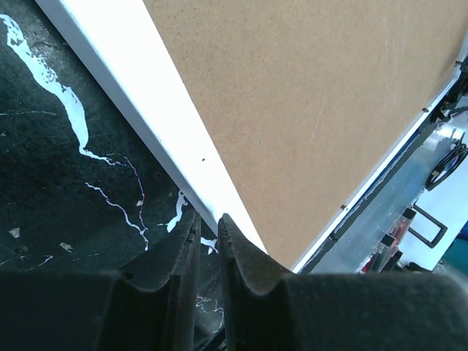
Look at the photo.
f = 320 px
Gripper needs to go left or right to reach the brown backing board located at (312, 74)?
right
Robot self-check: advance 4 inches in gripper direction; still short of the brown backing board? Yes or no?
no
